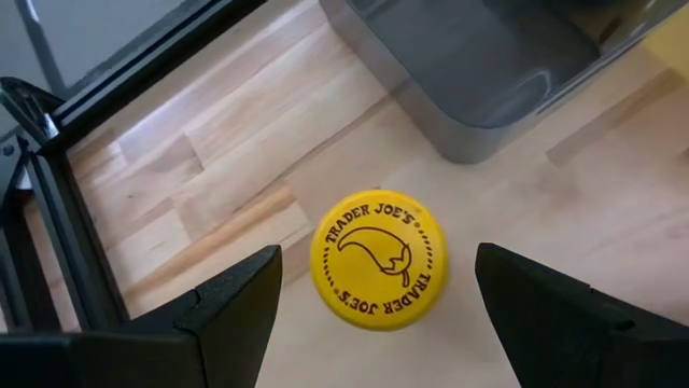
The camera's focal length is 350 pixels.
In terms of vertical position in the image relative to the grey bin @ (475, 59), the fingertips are further down.
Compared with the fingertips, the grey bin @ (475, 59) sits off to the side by 7.6 centimeters right.
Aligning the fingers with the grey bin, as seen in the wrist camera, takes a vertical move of 6.3 centimeters up.
